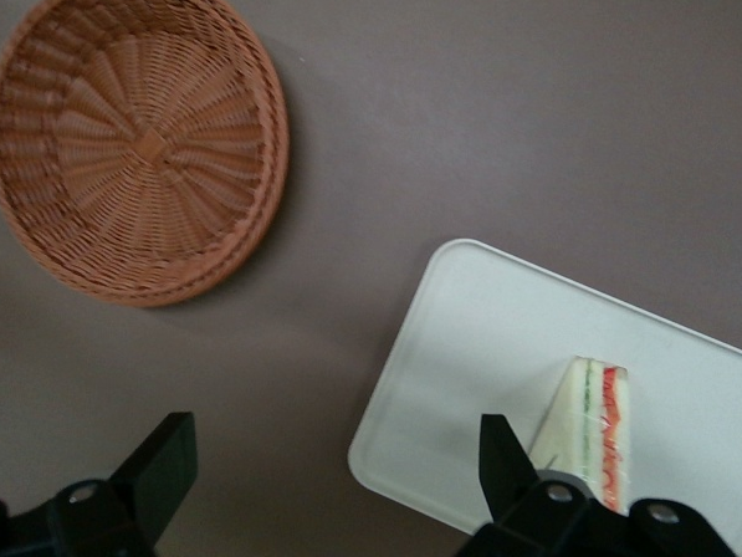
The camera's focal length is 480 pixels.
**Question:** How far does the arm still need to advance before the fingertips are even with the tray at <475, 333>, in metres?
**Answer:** 0.283 m

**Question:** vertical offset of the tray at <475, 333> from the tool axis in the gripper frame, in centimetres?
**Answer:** 6.0 cm down

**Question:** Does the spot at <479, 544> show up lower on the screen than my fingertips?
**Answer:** yes

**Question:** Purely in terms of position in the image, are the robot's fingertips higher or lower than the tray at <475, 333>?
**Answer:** lower

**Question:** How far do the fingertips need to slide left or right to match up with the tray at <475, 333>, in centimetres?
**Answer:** 10.6 cm right

